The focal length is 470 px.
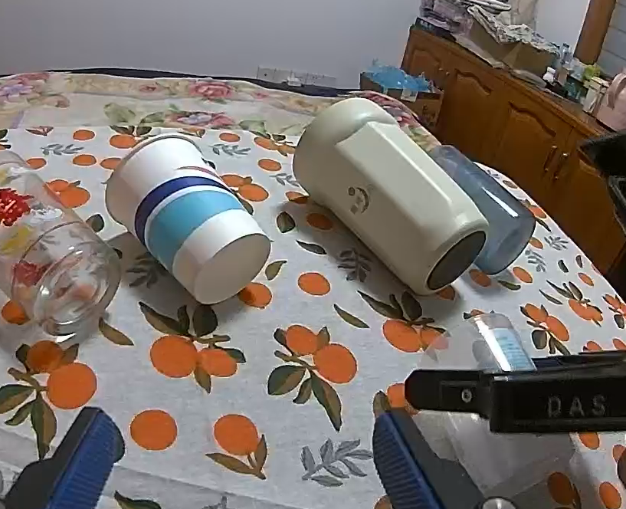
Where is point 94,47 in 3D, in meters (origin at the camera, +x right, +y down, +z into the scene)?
(-0.946, -0.959, 1.816)

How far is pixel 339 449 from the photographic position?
207mm

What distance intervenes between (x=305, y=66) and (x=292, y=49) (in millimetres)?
115

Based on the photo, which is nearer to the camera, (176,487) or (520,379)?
(520,379)

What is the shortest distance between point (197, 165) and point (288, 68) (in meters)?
2.15

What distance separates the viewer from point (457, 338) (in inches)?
11.54

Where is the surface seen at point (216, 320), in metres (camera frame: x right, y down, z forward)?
(-0.052, 0.035, 0.250)

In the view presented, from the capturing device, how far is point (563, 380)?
0.14m

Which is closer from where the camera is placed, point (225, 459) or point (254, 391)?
point (225, 459)

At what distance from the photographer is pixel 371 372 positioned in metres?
0.25

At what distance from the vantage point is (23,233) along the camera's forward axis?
189 millimetres

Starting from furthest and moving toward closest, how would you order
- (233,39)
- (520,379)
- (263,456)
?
(233,39) → (263,456) → (520,379)

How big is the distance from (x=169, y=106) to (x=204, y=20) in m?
1.03

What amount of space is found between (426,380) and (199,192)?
14.7 centimetres

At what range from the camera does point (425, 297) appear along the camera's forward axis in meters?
0.32

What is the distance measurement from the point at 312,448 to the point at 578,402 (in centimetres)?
12.1

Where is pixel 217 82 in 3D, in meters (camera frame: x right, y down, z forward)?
(-0.287, -0.546, 1.393)

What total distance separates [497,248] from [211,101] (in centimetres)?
108.0

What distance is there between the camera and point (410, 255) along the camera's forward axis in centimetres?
28.9

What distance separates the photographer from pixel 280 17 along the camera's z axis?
2.04 metres

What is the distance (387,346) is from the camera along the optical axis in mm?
270

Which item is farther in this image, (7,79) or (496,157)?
(496,157)

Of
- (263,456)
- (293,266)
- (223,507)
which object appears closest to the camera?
(223,507)
